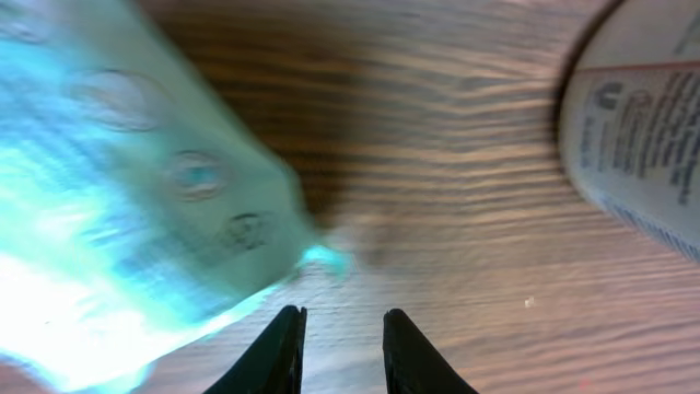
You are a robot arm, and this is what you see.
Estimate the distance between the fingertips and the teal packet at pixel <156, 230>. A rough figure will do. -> roughly 2 in
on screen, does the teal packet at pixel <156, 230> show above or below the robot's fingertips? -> above
